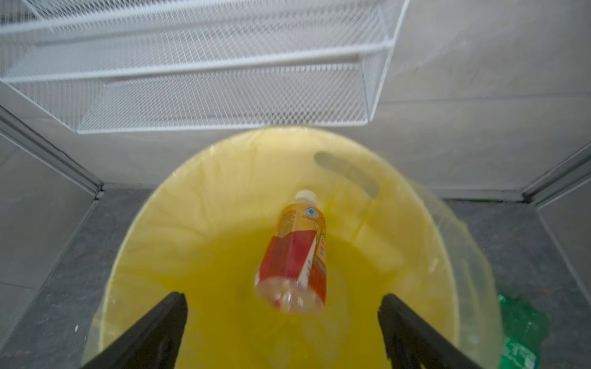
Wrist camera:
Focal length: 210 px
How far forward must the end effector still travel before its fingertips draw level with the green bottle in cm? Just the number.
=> 12.3
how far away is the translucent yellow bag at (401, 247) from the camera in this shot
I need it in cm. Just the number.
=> 20.0
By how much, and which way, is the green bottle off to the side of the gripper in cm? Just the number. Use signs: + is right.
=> 36.7
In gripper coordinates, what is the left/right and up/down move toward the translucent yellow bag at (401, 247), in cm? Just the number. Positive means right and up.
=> [11.7, -5.3]
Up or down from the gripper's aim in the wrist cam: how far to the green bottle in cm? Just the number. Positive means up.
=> -22.4
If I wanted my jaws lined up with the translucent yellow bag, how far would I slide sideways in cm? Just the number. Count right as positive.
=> 11.7
